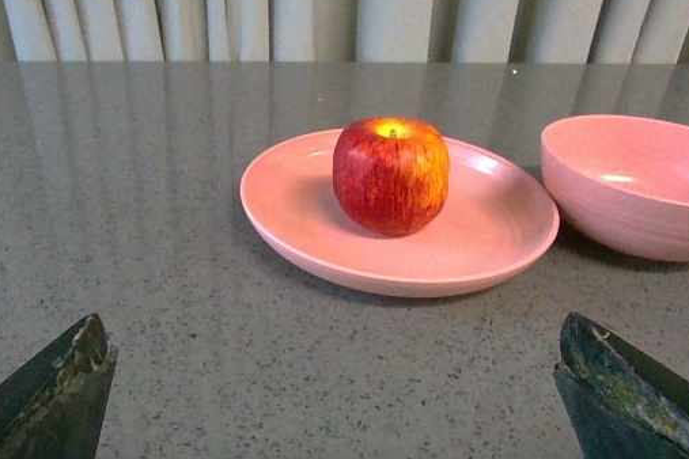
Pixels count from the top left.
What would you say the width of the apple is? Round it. 6cm.
